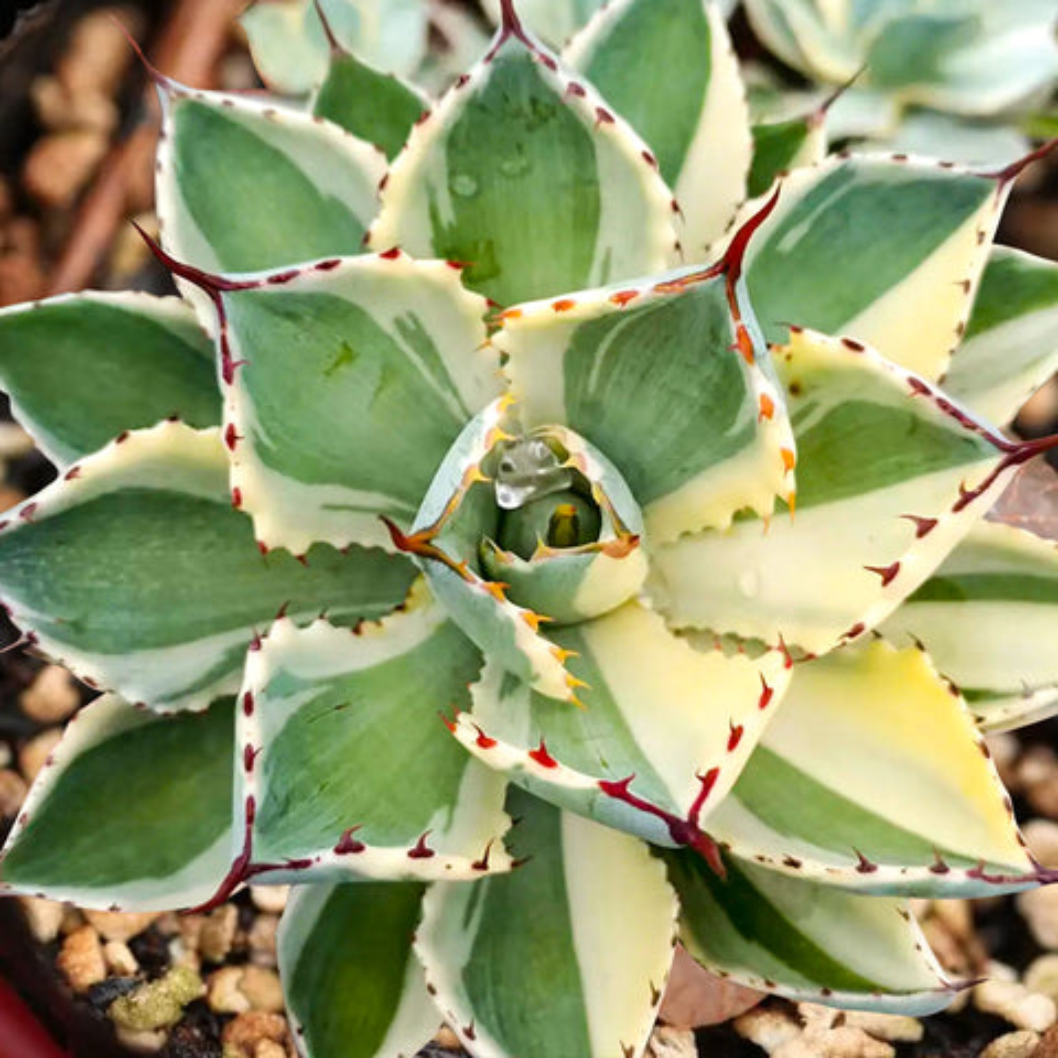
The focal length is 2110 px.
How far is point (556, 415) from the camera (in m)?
0.217
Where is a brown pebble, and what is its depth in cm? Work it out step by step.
Pixel: (62, 166)
Edge pixels: (31, 195), (100, 133)
Size in pixels = √((100 − 31)² + (195 − 133)²) = 93 px
Actual size ≈ 1.4 cm
Depth = focal length × actual size / size in pixels = 2110 × 1.4 / 93 = 31.8 cm
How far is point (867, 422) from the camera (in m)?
0.211
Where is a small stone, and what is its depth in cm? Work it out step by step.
Pixel: (157, 1001)
Edge pixels: (111, 1019), (201, 979)
Size in pixels = √((201 − 111)² + (1019 − 979)²) = 98 px
Actual size ≈ 1.2 cm
Depth = focal length × actual size / size in pixels = 2110 × 1.2 / 98 = 25.8 cm
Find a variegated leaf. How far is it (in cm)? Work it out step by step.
Pixel: (845, 505)
Edge pixels: (713, 629), (951, 404)
Size in pixels = √((951 − 713)² + (629 − 404)²) = 328 px
Actual size ≈ 3.3 cm
Depth = focal length × actual size / size in pixels = 2110 × 3.3 / 328 = 21.2 cm
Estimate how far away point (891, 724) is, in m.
0.214
